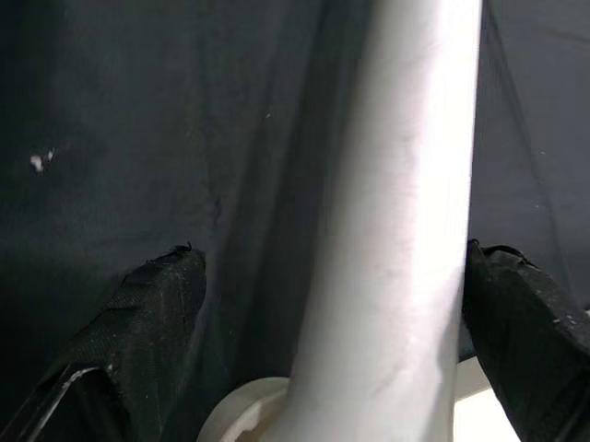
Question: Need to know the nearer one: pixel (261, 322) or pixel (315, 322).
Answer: Pixel (315, 322), by the look of it.

